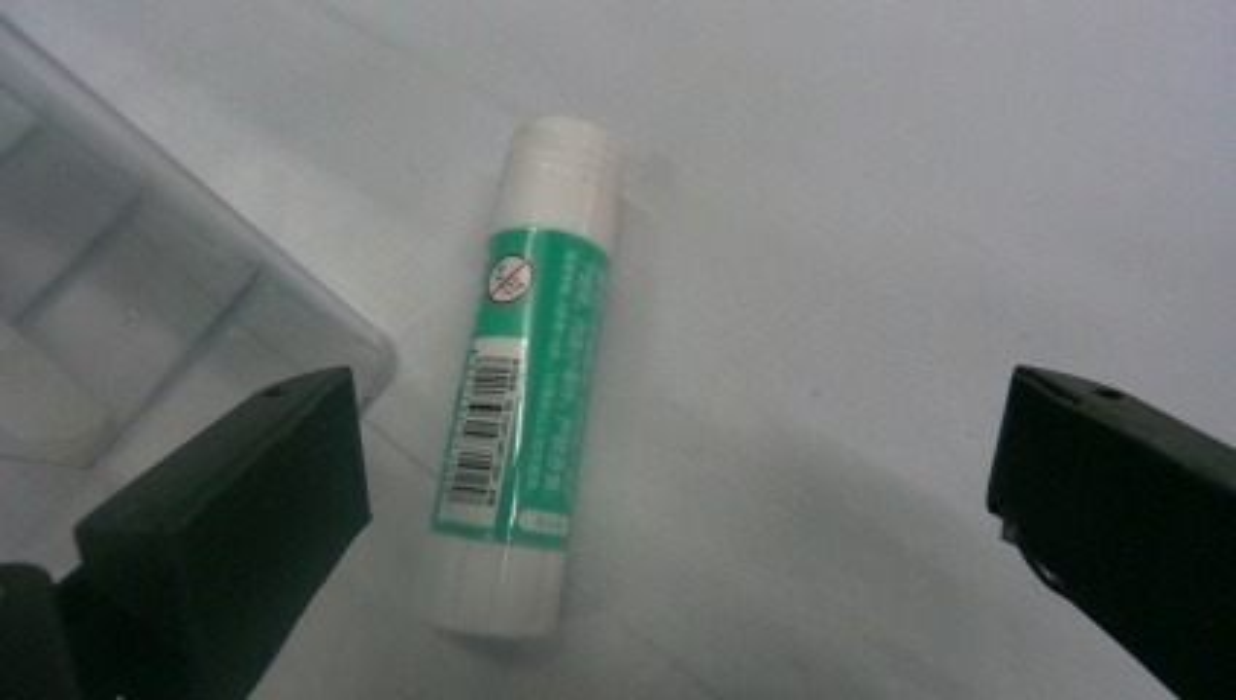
1. How far does the green-and-white glue stick extend at its longest? Tell me briefly.
I'd put the green-and-white glue stick at 9.7 cm.
2. Is the green-and-white glue stick more than 4 cm wide, edge to edge?
no
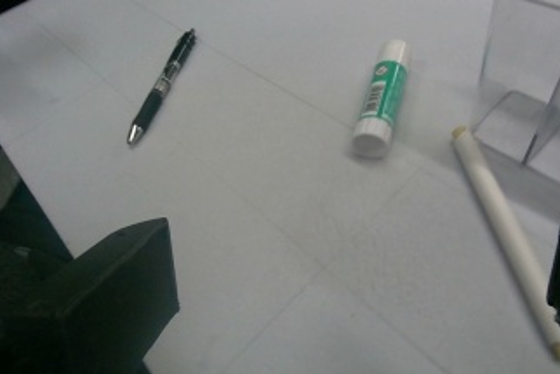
3. Is the glue stick at pixel x=380, y=98 more than 5 cm wide, edge to edge?
no
